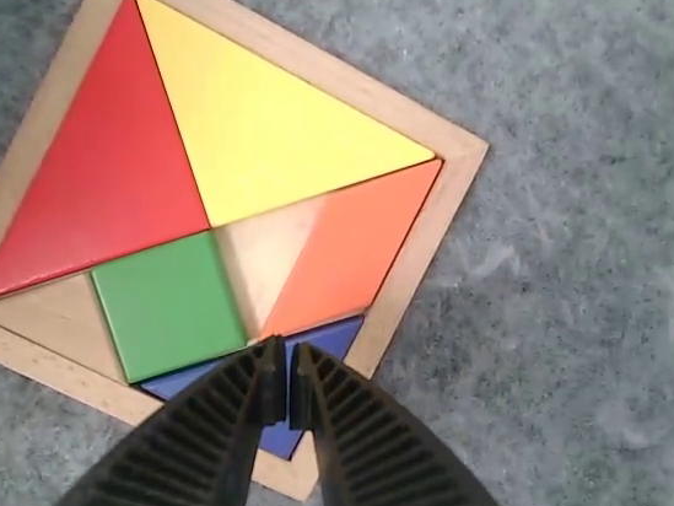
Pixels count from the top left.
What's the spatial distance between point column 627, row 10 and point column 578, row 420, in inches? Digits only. 5
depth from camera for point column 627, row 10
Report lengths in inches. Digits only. 7
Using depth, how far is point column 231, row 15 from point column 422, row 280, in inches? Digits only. 4
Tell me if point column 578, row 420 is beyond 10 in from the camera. Nope
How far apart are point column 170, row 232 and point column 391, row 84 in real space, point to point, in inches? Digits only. 3
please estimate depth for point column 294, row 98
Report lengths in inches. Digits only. 7
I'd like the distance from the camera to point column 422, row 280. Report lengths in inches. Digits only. 7
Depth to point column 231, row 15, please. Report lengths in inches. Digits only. 7
